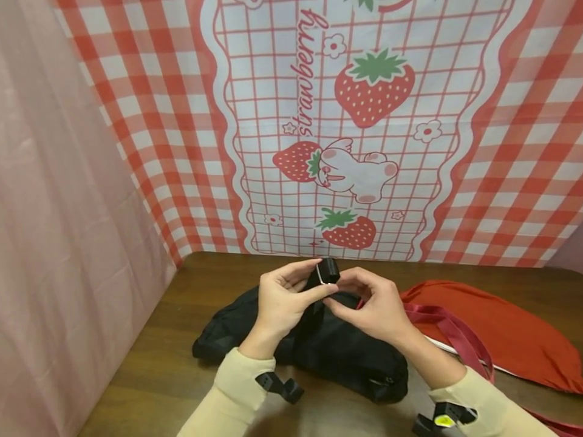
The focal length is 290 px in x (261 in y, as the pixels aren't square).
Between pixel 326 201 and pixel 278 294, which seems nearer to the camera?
pixel 278 294

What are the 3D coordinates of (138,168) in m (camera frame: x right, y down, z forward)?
(-0.340, -0.122, 0.626)

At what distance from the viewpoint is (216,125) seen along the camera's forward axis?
1.913 ft

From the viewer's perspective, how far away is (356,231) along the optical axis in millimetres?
750

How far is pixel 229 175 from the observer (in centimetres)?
67.0

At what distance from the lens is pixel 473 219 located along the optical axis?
70.5cm

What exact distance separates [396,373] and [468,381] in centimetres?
17.4

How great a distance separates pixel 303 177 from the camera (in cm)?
65.6

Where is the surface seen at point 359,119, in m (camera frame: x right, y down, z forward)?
(0.120, -0.196, 0.542)

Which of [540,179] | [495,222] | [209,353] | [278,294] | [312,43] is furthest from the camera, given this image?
[495,222]

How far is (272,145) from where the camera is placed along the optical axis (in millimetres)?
605

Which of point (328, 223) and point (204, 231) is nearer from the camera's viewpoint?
point (328, 223)

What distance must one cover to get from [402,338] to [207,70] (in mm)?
563

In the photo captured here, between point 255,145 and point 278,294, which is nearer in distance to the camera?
point 278,294

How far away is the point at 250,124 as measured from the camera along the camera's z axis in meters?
0.573

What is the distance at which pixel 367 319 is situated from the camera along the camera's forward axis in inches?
16.74

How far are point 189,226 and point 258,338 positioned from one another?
19.61 inches

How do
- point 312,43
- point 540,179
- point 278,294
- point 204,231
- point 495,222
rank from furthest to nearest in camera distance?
point 204,231
point 495,222
point 540,179
point 312,43
point 278,294

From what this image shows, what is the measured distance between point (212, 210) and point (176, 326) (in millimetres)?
321

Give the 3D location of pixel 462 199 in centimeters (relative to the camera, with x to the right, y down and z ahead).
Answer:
(35.9, -4.6, 66.4)

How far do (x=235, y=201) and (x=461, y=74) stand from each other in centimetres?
51.0

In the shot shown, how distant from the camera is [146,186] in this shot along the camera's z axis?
0.661 m

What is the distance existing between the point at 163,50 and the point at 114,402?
28.13 inches
